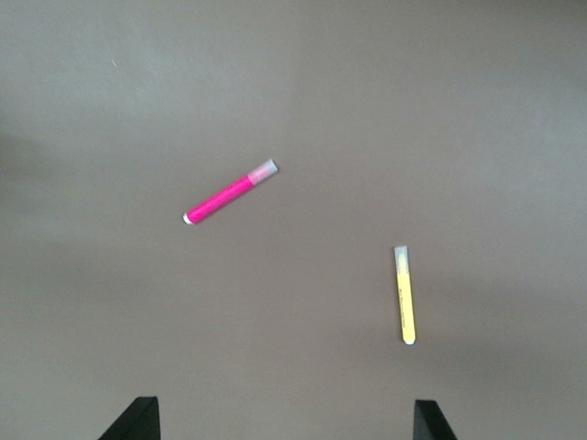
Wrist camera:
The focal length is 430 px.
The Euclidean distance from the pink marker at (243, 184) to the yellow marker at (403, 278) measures 23.8 centimetres.
